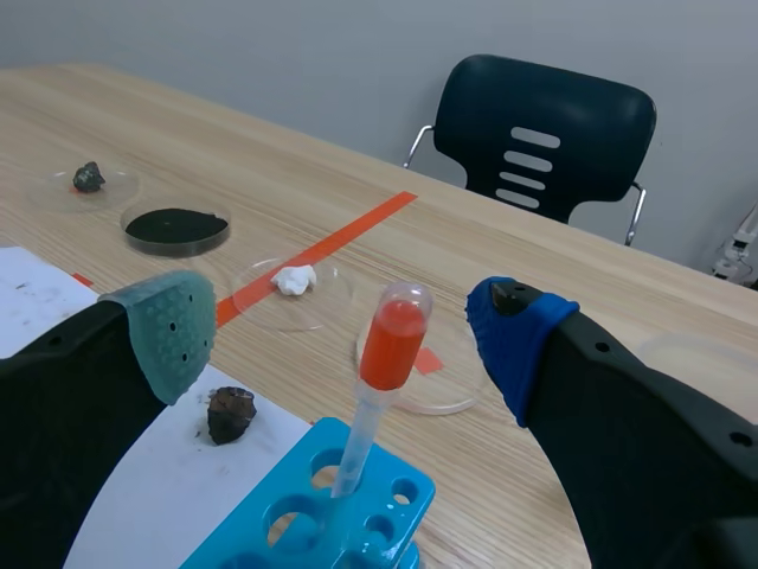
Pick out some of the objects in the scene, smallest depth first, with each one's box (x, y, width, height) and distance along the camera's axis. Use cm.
- plastic pipette: [332, 282, 100, 216]; 10.1 cm
- blue test tube rack: [181, 418, 254, 151]; 14.8 cm
- white paper: [0, 247, 309, 322]; 22.0 cm
- brown rock: [207, 386, 50, 59]; 24.1 cm
- clear petri dish: [355, 306, 133, 109]; 30.5 cm
- clear petri dish: [232, 255, 121, 77]; 34.1 cm
- clear petri dish: [636, 333, 122, 90]; 34.8 cm
- white cotton ball: [271, 266, 46, 30]; 34.9 cm
- black powder: [126, 207, 103, 49]; 40.0 cm
- clear petri dish: [121, 196, 110, 62]; 40.5 cm
- dark gray rock: [72, 161, 33, 32]; 42.9 cm
- clear petri dish: [26, 162, 114, 51]; 42.9 cm
- black chair: [404, 55, 252, 190]; 102.9 cm

